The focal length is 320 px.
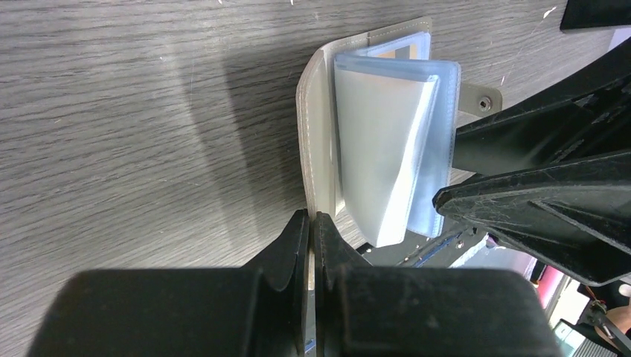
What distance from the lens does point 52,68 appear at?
103 mm

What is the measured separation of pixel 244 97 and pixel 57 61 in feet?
0.222

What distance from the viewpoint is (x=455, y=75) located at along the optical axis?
0.419 ft

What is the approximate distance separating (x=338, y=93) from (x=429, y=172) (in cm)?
5.9

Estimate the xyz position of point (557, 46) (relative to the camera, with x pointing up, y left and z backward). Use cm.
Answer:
(15.3, -27.8, -36.5)

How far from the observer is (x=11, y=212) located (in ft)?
0.358

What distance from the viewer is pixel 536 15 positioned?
0.303 meters

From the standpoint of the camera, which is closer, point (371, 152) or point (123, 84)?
point (123, 84)

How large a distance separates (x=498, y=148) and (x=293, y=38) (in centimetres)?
11.3

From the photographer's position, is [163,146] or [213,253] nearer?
[163,146]

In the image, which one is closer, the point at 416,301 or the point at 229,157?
the point at 416,301

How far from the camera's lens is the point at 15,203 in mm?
109

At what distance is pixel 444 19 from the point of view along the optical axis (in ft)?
0.719

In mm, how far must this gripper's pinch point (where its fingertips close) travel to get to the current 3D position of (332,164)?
33

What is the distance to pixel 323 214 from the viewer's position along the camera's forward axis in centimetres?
13.7

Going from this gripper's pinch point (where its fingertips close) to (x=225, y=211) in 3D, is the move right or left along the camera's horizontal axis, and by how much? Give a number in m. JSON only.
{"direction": "left", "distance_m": 0.043}

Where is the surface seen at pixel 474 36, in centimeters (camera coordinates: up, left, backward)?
(11.2, -12.4, -24.9)

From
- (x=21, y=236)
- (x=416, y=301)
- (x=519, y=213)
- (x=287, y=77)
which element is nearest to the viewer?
(x=416, y=301)

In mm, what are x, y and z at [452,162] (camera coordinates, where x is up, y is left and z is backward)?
(8, -64, -151)

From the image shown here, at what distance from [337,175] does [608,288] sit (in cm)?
149.1

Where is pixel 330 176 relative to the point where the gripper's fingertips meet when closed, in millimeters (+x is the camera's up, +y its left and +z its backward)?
(20, -10, -11)

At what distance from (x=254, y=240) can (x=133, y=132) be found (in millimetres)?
87

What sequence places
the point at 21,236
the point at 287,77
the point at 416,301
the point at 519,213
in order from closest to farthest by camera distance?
the point at 416,301, the point at 21,236, the point at 519,213, the point at 287,77

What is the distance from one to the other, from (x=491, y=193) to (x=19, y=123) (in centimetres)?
16.9

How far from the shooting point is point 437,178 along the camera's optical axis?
0.153 m

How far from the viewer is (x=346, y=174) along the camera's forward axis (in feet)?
0.553

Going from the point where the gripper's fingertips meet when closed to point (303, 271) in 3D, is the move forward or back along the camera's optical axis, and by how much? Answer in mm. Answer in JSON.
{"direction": "back", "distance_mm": 60}
